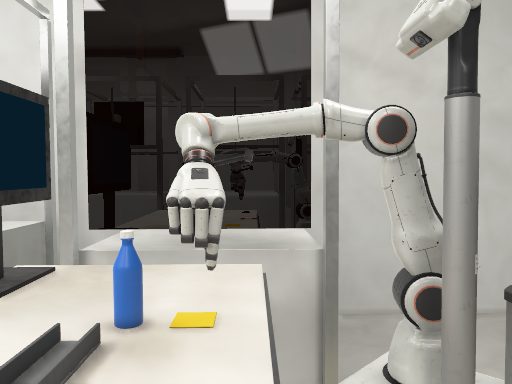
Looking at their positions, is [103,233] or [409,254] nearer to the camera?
[409,254]

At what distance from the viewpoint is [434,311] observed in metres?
0.822

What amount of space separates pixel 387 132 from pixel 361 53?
9.412 feet

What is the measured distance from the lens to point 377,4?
3422mm

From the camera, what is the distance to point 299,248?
194.3 centimetres

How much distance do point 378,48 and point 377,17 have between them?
0.252m

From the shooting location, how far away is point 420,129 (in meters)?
3.470

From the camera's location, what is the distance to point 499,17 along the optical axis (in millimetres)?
3433

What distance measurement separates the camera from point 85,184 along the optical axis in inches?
136.62

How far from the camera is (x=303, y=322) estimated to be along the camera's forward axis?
194.5cm

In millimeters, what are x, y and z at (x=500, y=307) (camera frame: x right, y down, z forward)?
(2081, 983, 3541)

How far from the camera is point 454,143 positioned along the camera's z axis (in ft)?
2.161

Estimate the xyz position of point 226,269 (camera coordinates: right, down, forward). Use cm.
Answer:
(-10.8, 28.4, 152.5)

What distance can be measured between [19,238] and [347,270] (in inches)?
98.33

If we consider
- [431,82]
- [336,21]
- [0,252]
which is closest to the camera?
[0,252]

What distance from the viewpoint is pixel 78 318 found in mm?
1014

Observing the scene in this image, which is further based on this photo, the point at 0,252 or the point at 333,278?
the point at 333,278

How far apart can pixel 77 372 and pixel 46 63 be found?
2953 millimetres

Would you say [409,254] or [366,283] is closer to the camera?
[409,254]

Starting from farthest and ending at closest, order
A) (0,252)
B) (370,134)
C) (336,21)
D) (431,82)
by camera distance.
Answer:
(431,82) > (336,21) > (0,252) > (370,134)

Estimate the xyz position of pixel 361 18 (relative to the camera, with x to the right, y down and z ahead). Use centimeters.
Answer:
(86.9, -142.8, 342.6)

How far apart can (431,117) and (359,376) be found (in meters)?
3.031

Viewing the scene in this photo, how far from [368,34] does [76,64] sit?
7.935ft
